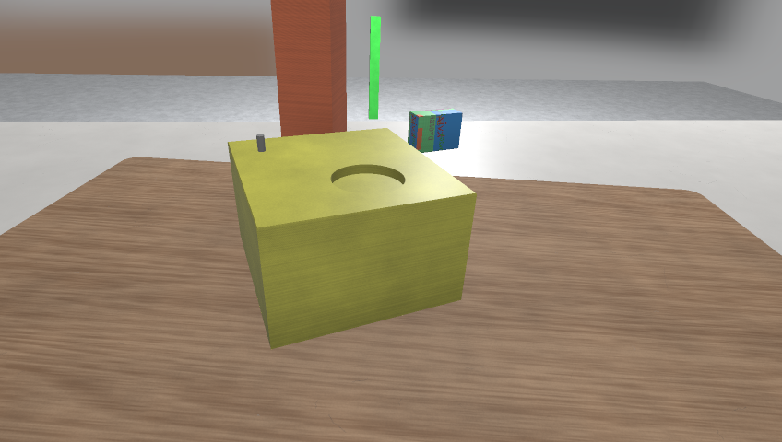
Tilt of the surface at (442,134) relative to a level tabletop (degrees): 90°
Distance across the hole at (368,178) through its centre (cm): 4.4 cm
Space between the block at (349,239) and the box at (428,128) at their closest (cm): 16.0 cm
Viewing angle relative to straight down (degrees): 61°
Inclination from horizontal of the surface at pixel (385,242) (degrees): 90°
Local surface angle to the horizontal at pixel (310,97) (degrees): 90°
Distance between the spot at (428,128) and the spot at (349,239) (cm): 31.9 cm
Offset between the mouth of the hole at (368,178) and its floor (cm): 0.6 cm
